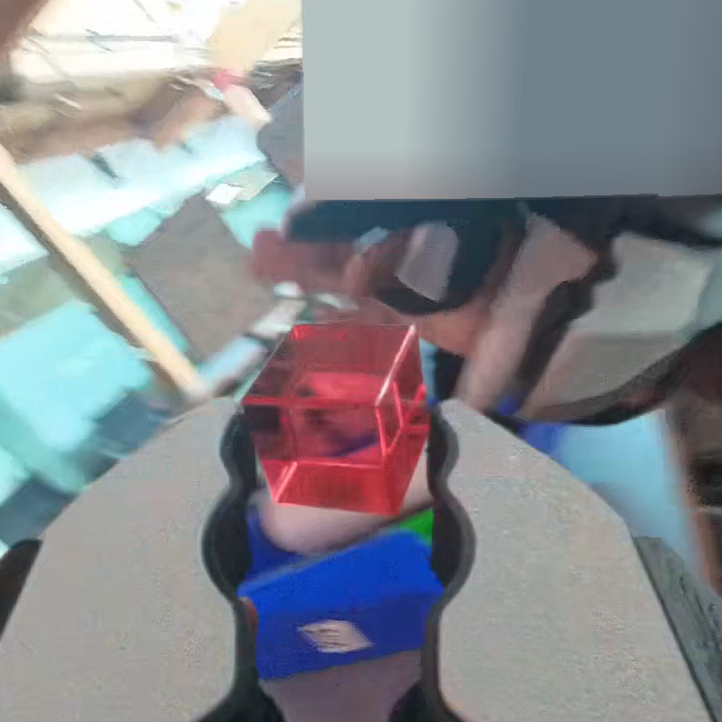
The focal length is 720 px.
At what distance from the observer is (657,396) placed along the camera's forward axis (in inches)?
9.75

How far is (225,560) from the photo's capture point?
9.2 cm

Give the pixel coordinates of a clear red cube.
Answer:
(335, 430)

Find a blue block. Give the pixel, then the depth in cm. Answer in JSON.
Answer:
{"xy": [339, 611], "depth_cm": 49.4}

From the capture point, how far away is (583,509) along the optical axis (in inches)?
3.81

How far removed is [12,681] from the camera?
0.07 meters

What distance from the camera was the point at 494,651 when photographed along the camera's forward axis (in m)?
0.07
